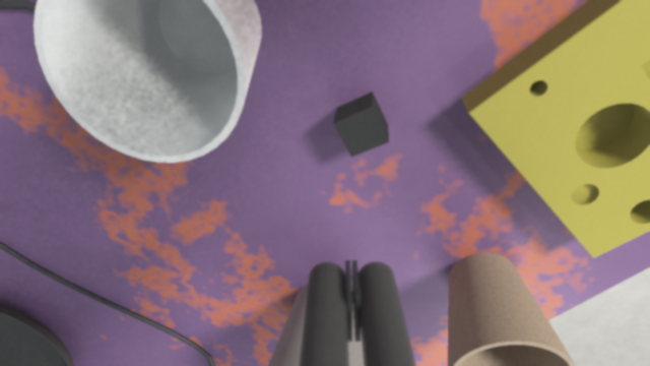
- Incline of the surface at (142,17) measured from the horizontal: 81°
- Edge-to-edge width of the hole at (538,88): 0.8 cm
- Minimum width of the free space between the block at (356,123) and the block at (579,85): 4.2 cm
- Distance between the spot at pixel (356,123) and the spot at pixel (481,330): 13.0 cm
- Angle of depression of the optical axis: 57°
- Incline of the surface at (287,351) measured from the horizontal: 82°
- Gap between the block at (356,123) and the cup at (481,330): 10.8 cm
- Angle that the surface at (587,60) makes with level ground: 0°
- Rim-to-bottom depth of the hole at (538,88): 1.3 cm
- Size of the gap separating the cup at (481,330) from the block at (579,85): 4.1 cm
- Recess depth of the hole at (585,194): 0.3 cm
